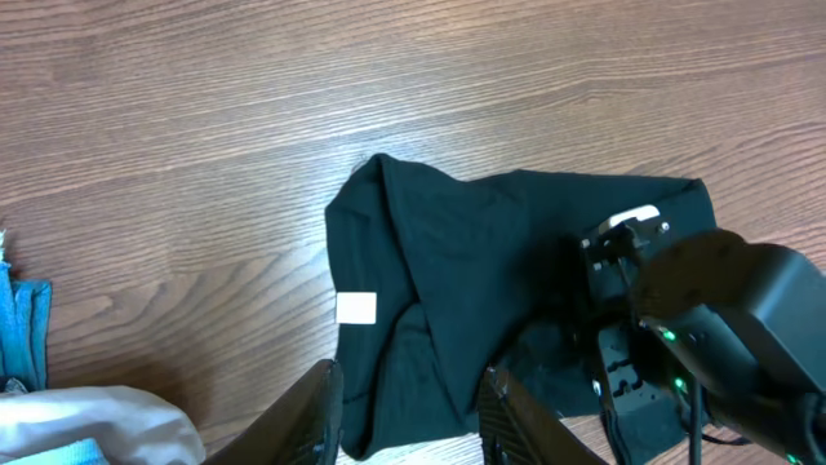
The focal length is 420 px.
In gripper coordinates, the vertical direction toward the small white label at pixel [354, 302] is down.
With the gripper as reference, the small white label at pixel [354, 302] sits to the left.
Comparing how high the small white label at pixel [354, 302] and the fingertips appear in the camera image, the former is higher.
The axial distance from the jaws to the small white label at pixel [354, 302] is 23.6 centimetres.
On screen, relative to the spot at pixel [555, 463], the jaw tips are higher.
